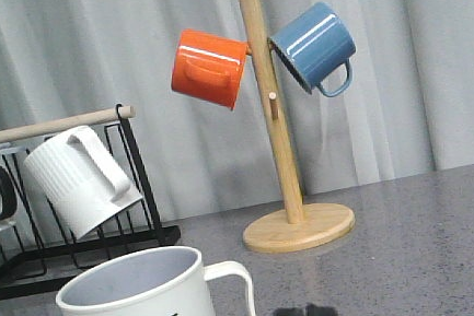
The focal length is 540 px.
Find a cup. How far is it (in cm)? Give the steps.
Location: (316, 43)
Edge pixels: (293, 74), (348, 33)
Size in pixels = sqrt((348 - 293)^2 + (74 - 33)^2) = 69 px
Physical size: about 7.3 cm
Depth = focal length * physical size / size in pixels = 540 * 7.3 / 69 = 57.1 cm
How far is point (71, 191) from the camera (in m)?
0.558
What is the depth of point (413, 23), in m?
0.708
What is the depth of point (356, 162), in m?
0.764
